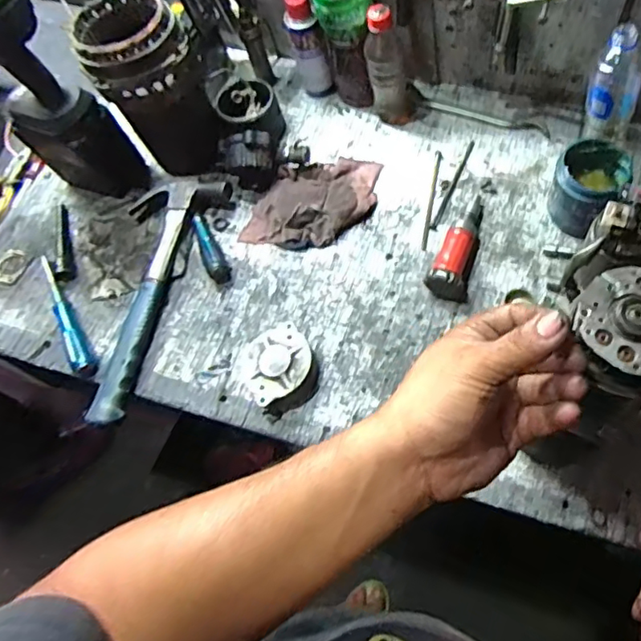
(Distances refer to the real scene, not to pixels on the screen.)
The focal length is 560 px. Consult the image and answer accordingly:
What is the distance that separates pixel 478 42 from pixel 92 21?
0.51 meters

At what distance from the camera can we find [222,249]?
78.7cm

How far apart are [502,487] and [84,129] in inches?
26.90

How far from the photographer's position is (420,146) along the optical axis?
0.80 meters

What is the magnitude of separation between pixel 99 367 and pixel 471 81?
2.155 ft

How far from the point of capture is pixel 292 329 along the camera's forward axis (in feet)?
2.26

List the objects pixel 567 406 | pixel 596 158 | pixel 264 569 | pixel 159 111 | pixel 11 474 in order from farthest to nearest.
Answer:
1. pixel 11 474
2. pixel 159 111
3. pixel 596 158
4. pixel 264 569
5. pixel 567 406

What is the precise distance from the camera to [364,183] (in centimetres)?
78.3

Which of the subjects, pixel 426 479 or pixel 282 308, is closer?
pixel 426 479

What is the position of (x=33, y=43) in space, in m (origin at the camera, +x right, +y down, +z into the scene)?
(-0.315, -0.313, 0.647)

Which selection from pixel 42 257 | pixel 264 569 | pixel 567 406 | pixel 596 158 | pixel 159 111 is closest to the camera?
pixel 567 406

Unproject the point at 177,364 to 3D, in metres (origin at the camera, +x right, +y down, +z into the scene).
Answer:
(-0.165, 0.046, 0.743)

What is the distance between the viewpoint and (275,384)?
66.4cm

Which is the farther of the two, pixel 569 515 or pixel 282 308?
pixel 282 308

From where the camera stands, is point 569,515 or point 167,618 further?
point 569,515

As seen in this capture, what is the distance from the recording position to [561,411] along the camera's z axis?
0.33 meters

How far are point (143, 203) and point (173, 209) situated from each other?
0.196 ft

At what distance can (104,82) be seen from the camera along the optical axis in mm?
686

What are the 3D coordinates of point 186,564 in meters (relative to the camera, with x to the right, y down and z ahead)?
(-0.072, 0.136, 0.373)

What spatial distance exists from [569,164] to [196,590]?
549 mm

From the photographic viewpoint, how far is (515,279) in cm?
68.5

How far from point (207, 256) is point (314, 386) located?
231 mm

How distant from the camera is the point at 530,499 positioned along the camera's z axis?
23.42 inches
